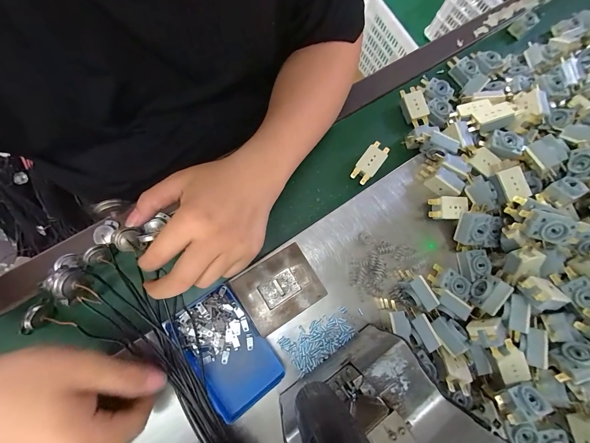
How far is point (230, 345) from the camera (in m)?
0.256
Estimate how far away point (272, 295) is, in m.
0.264
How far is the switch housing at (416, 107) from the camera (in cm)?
36.6
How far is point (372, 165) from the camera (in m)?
0.341
